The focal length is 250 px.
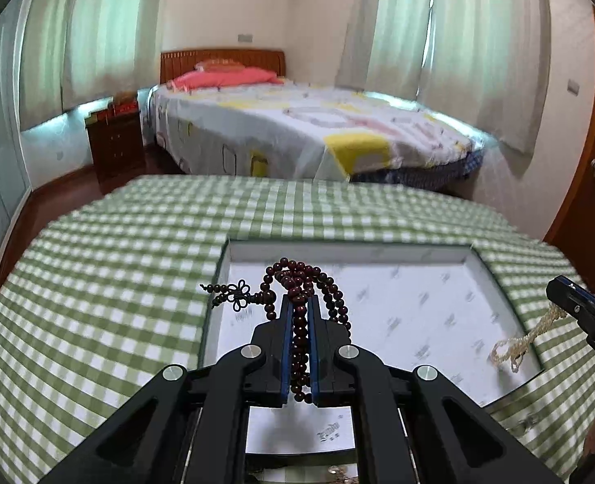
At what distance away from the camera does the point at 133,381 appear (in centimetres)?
16.0

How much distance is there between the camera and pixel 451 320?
237 millimetres

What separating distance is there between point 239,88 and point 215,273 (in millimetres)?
1740

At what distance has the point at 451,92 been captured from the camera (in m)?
1.202

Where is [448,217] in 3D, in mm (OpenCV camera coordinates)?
(319, -52, 460)

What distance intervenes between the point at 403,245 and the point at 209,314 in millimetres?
233

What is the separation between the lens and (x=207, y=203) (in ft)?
1.241

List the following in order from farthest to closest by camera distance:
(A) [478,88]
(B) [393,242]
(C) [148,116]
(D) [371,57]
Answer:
(C) [148,116] > (D) [371,57] > (A) [478,88] > (B) [393,242]

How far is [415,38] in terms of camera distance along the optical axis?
1176 mm

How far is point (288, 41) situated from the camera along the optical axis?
2144mm

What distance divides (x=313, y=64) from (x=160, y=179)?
2.328 meters

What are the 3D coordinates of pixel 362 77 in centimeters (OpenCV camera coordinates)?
(52.1, -132.6, 166.3)

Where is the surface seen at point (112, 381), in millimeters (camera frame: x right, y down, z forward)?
(-167, 125, 153)

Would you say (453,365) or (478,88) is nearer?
(453,365)

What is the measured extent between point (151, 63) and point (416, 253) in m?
2.354

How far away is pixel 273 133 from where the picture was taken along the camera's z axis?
1.918 feet

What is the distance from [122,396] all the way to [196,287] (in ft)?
0.470

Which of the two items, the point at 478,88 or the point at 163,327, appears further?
the point at 478,88

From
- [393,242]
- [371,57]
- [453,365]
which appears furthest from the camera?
[371,57]

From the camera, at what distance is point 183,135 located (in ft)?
3.599

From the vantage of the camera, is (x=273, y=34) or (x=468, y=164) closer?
(x=468, y=164)

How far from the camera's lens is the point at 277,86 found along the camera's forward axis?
5.575 feet

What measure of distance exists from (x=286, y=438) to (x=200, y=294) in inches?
6.51
